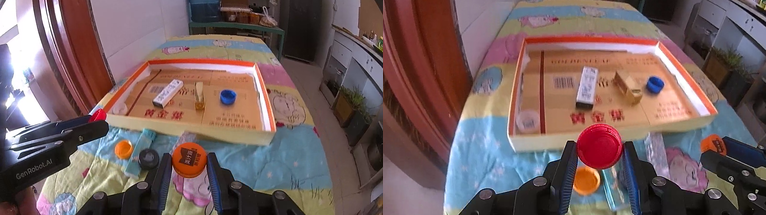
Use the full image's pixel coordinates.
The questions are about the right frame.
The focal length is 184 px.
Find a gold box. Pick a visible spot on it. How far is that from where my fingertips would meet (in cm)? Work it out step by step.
Where the fingertips would meet: pixel (600, 146), depth ≈ 13.1 cm
Gold box: pixel (629, 87), depth ≈ 28.0 cm
Ahead = object depth − fingertip depth = 28.0 − 13.1 = 14.9 cm
Right of the fingertips ≈ 4.3 cm
Down from the fingertips ≈ -5.2 cm
Total distance = √(ahead² + right² + down²) = √(14.9² + 4.3² + (-5.2)²) = 16.4 cm
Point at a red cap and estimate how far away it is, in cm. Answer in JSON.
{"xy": [599, 146], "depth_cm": 11.9}
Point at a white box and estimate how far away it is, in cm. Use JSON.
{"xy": [587, 87], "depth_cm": 27.1}
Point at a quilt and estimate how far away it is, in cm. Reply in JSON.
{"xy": [485, 150], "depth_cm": 18.5}
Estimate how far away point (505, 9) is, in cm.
49.2
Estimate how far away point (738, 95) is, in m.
1.082
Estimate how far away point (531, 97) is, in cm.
25.3
